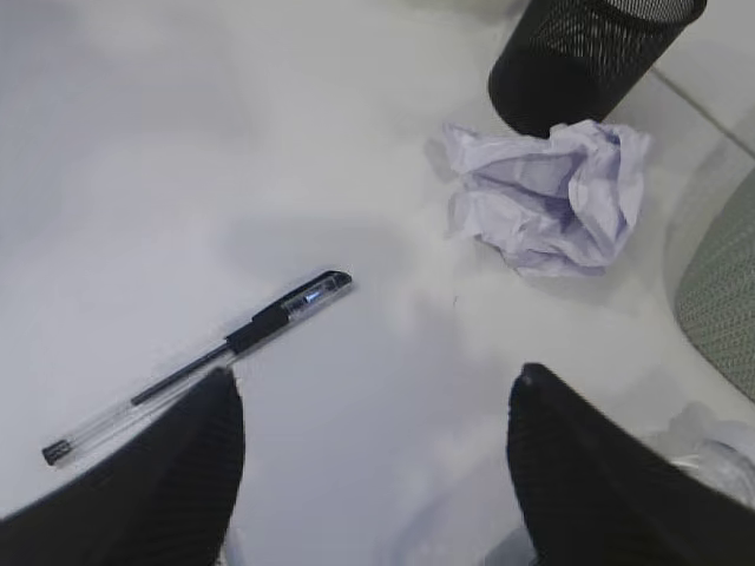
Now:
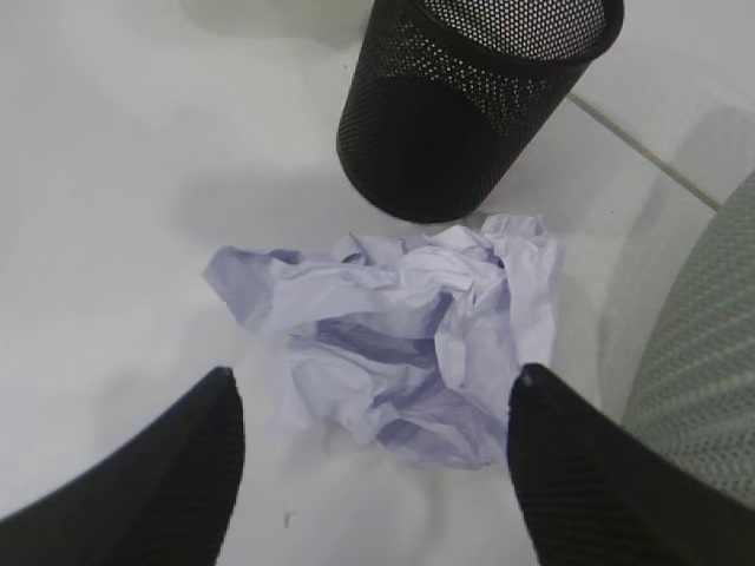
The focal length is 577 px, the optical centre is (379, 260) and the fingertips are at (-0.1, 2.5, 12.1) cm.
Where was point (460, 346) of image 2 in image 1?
[585, 188]
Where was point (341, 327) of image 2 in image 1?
[504, 182]
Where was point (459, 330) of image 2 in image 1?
[586, 179]
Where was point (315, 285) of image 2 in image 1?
[491, 150]
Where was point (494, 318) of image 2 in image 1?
[605, 181]
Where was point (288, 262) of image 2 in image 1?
[474, 137]
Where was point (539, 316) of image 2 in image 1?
[635, 179]
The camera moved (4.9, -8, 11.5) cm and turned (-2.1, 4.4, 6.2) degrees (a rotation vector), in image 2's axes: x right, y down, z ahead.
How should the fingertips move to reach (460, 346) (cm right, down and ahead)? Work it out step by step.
Same point in image 1: (585, 188)
Lens distortion: small
Without the rotation = (585, 188) rotated by (2.1, -4.4, -6.2) degrees = (528, 149)
Disparity in y = 149 - 346 = -197 px
Pixels from centre = 149 - 260 = -111 px
Depth = (focal length * move down - pixels from centre * move ahead) / disparity = (577 * (-8) - (-111) * 11.5) / (-197) = (-4616 - (-1276.5)) / (-197) = -3339.5 / (-197) = 17.0 cm
Right of the camera = (x - centre x) * depth / focal length = (460 - 379) * 17.0 / 577 = 2.4 cm
Down from the camera = (y - centre y) * depth / focal length = (346 - 260) * 17.0 / 577 = 2.5 cm
Offset = (right, down, depth) - fingertips = (2.4, 2.5, 17.0) - (-0.1, 2.5, 12.1) = (2.5, 0.0, 4.9) cm
Between the fingers? no
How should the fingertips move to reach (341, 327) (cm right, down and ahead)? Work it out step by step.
Same point in image 1: (504, 182)
Lens distortion: small
Without the rotation = (504, 182) rotated by (2.1, -4.4, -6.2) degrees = (449, 151)
Disparity in y = 151 - 327 = -176 px
Pixels from centre = 151 - 260 = -109 px
Depth = (focal length * move down - pixels from centre * move ahead) / disparity = (577 * (-8) - (-109) * 11.5) / (-176) = (-4616 - (-1253.5)) / (-176) = -3362.5 / (-176) = 19.1 cm
Right of the camera = (x - centre x) * depth / focal length = (341 - 379) * 19.1 / 577 = -1.3 cm
Down from the camera = (y - centre y) * depth / focal length = (327 - 260) * 19.1 / 577 = 2.2 cm
Offset = (right, down, depth) - fingertips = (-1.3, 2.2, 19.1) - (-0.1, 2.5, 12.1) = (-1.2, -0.3, 7.0) cm
Between the fingers? no
